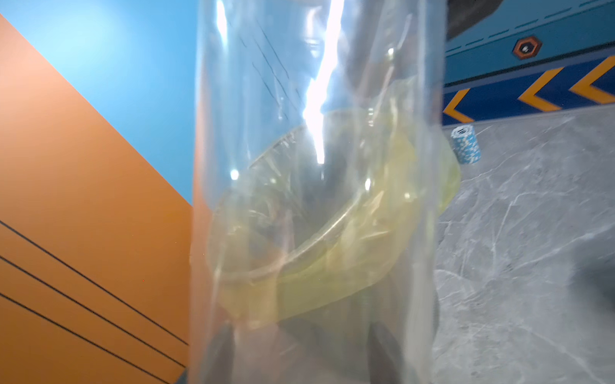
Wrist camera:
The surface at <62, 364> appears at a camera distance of 42.3 cm.
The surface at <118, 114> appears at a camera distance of 45.6 cm.
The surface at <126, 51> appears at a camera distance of 45.8 cm.
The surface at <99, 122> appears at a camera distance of 43.9 cm.
